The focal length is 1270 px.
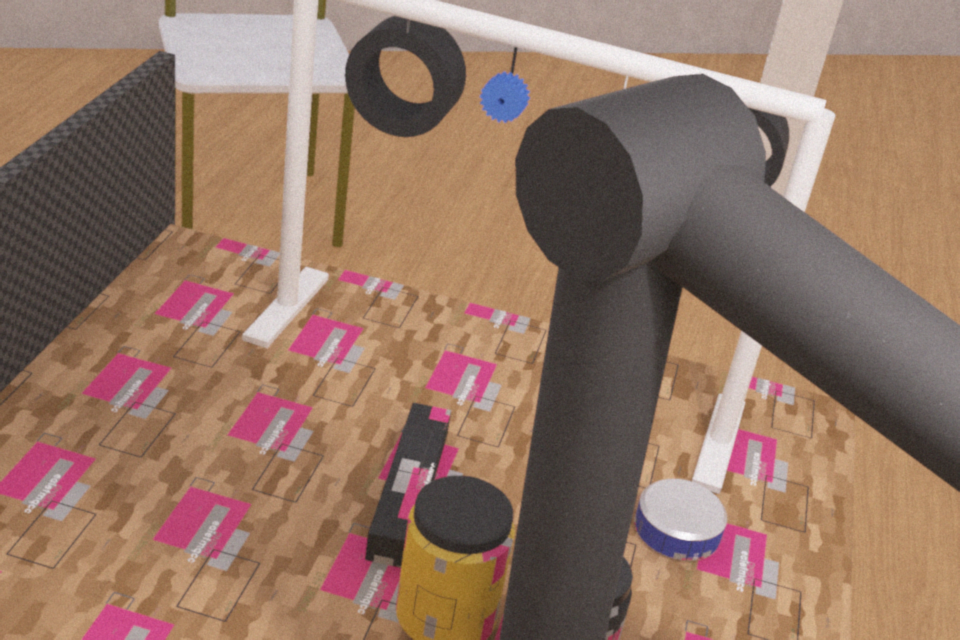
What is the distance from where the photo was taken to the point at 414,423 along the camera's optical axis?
4.150ft

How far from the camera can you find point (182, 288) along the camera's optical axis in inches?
57.70

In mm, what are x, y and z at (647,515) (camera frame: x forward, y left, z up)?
(1202, -159, -185)

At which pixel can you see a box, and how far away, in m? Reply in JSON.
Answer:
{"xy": [407, 481], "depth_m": 1.192}

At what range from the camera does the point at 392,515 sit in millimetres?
1152

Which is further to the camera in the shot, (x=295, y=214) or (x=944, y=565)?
(x=944, y=565)

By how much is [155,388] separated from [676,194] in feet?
2.689

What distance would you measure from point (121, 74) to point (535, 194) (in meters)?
3.518

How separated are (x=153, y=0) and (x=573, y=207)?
3.669 m

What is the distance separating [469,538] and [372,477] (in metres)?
0.256

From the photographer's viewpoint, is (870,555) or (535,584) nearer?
(535,584)

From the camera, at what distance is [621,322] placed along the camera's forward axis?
0.681 m

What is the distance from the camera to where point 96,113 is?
131.8cm

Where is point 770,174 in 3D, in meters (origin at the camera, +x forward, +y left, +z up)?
(1.187, -0.272, 0.136)

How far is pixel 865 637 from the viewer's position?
2369 mm

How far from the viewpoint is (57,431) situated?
123.5 centimetres

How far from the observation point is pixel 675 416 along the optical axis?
1.392 metres

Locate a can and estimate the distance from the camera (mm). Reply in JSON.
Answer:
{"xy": [680, 519], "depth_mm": 1200}

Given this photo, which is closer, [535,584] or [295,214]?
[535,584]
